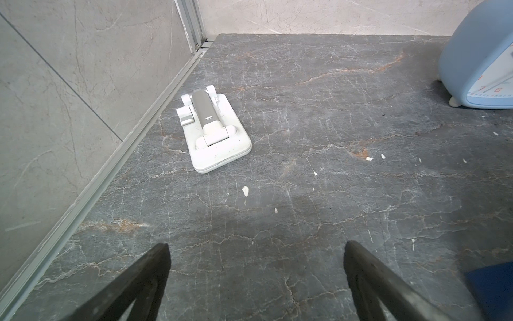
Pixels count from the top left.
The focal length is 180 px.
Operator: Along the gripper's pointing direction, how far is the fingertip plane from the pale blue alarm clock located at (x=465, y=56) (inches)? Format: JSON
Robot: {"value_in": 5.7}
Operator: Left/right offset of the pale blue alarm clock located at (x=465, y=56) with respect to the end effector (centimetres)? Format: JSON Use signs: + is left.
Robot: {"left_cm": -21.7}
